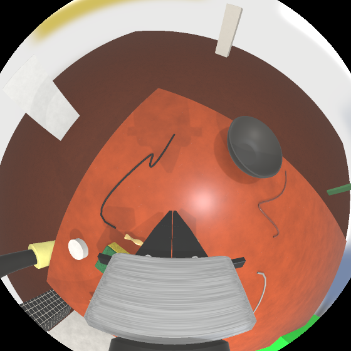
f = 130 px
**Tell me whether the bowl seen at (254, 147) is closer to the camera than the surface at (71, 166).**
Yes

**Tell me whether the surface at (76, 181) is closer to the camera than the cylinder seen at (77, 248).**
No

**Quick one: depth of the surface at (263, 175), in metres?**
0.231 metres

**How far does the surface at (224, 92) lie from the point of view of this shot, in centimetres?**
122.2 centimetres

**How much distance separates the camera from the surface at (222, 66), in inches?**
56.6 inches

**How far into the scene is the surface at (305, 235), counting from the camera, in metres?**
0.220 metres

